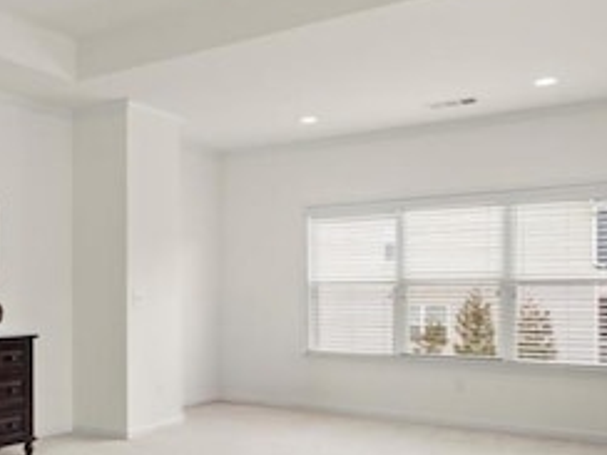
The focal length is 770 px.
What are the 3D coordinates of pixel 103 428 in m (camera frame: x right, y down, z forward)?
(-1.56, 1.59, 5.78)

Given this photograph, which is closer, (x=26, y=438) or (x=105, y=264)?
(x=26, y=438)

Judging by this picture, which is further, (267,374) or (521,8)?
(267,374)

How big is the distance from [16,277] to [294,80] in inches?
97.0

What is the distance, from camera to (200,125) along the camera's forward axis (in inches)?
267

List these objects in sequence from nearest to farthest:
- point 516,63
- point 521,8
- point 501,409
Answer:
point 521,8
point 516,63
point 501,409

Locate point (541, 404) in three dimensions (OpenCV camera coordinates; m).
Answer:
(1.79, 1.42, 6.59)

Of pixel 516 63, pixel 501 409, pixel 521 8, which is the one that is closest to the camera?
pixel 521 8

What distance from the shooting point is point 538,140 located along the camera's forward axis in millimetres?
6793

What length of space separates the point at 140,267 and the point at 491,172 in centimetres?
300

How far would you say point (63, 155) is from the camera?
19.8 feet

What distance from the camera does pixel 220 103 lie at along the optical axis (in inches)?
237

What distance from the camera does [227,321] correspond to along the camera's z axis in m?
7.93

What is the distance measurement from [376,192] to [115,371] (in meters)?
2.97

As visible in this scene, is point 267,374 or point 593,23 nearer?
point 593,23

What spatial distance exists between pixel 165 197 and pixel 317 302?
2.02 m

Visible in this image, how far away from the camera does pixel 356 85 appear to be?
18.8 ft

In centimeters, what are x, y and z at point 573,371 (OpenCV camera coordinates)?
(199, 114, 653)

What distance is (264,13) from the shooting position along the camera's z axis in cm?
455

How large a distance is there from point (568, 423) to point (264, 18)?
401 centimetres

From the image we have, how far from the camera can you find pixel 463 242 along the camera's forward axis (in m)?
7.04

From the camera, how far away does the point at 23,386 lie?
496 centimetres

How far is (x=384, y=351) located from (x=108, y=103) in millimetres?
3354
